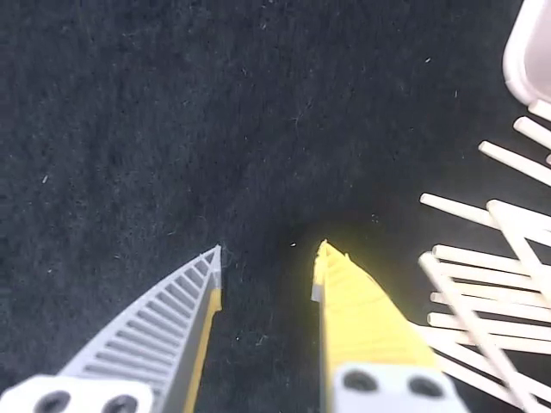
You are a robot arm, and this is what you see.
The photo places pixel 245,171 at a depth of 16 centimetres.
The photo places pixel 343,384 at a depth of 8 centimetres.
The photo places pixel 223,95 at a depth of 15 centimetres.
The photo places pixel 372,156 at a depth of 16 centimetres.
The photo places pixel 374,398 at a depth of 8 centimetres.
The photo places pixel 516,182 at a depth of 16 centimetres.
The depth of pixel 304,231 is 16 centimetres.
